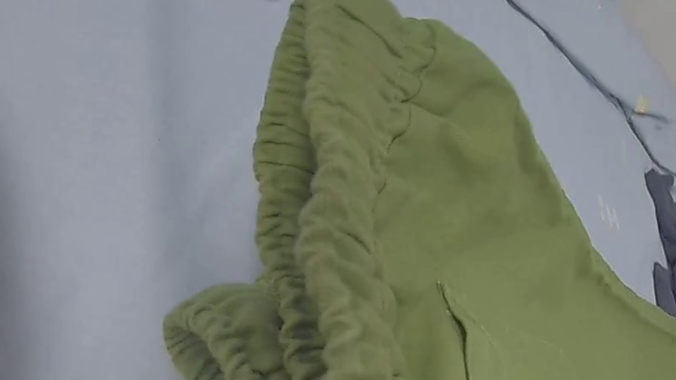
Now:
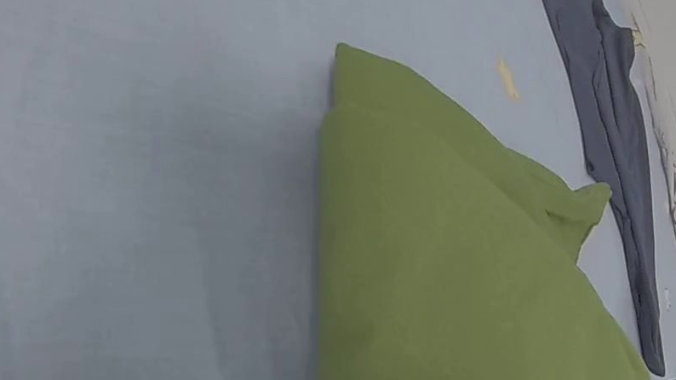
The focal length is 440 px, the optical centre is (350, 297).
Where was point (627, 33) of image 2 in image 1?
out of view
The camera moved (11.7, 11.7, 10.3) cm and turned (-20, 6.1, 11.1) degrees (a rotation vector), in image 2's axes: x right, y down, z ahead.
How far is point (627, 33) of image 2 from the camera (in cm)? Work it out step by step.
Same point in image 1: out of view, so can't triangulate
Depth by eye ≈ 56.6 cm
